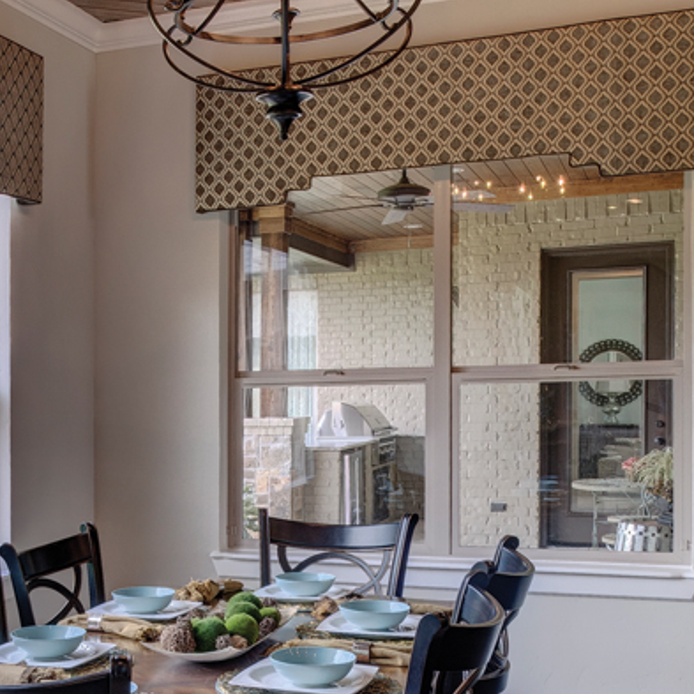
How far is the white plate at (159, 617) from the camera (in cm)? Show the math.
Edges: (87, 611), (202, 608)
True size ≈ 27.8 cm
Apparent size = √((202 - 87)² + (611 - 608)²) = 115 px
Focal length ≈ 1030 px
Distance = focal length × true size / apparent size = 1030 × 27.8 / 115 = 249.0 cm
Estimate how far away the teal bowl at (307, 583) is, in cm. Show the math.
Edges: (273, 584), (334, 581)
True size ≈ 16.5 cm
Apparent size = √((334 - 273)² + (584 - 581)²) = 61 px
Distance = focal length × true size / apparent size = 1030 × 16.5 / 61 = 278.6 cm
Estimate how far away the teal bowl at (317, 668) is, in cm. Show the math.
Edges: (269, 656), (352, 667)
True size ≈ 16.0 cm
Apparent size = √((352 - 269)² + (667 - 656)²) = 84 px
Distance = focal length × true size / apparent size = 1030 × 16.0 / 84 = 196.2 cm
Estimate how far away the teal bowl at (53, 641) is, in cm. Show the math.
Edges: (11, 632), (86, 632)
True size ≈ 15.1 cm
Apparent size = 86 - 11 = 75 px
Distance = focal length × true size / apparent size = 1030 × 15.1 / 75 = 207.4 cm
